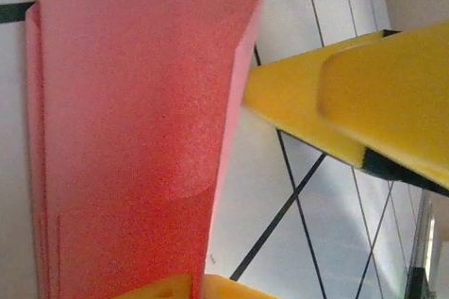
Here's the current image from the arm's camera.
[INFO] wrist image vertical delta from the gripper's centerline to the pink paper plane at (135,116): 3.5 centimetres up
[INFO] the pink paper plane at (135,116) lateral offset from the gripper axis: 1.7 centimetres left
[INFO] approach-axis distance from the jaw tips to the pink paper plane at (135,116): 3.2 centimetres
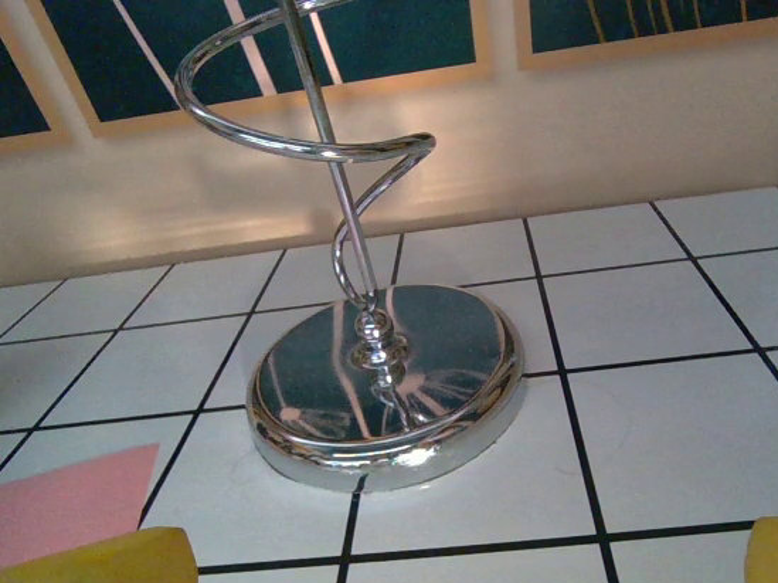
[INFO] the paper at (71,497) lateral offset from the gripper axis: 18.8 centimetres left
[INFO] approach-axis distance from the jaw tips to the paper at (71,497): 14.0 centimetres
